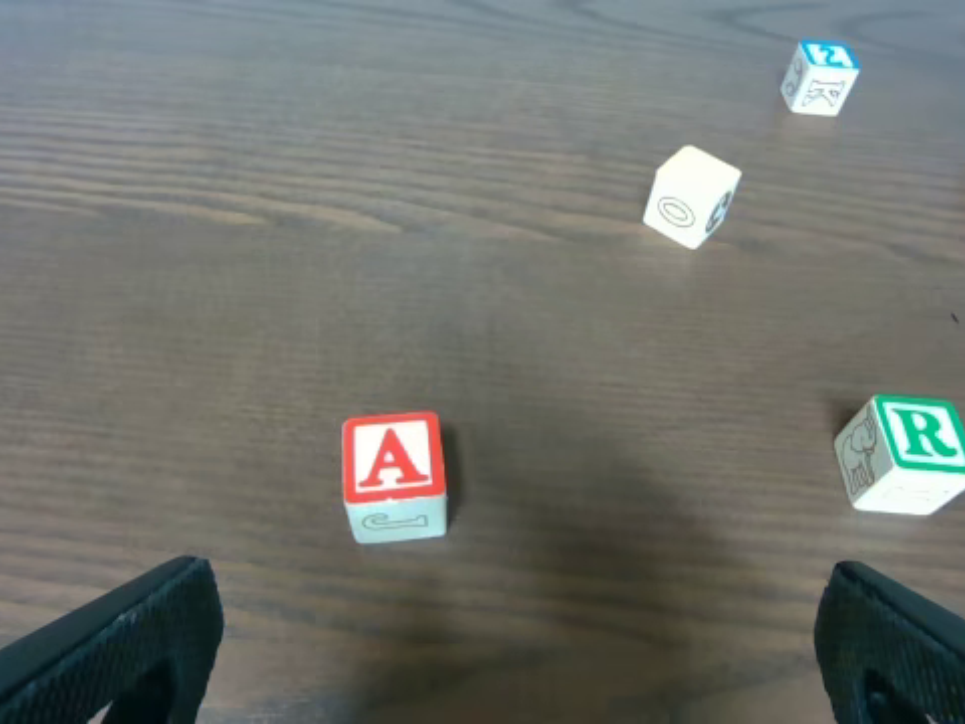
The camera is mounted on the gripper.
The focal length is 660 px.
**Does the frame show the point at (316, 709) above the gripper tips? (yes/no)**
No

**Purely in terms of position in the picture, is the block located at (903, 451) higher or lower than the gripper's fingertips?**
Higher

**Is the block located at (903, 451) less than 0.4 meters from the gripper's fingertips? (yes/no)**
Yes

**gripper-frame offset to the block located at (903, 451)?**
0.129 meters to the right, then 0.047 meters down, then 0.109 meters forward

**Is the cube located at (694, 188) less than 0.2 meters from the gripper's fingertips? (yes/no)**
No

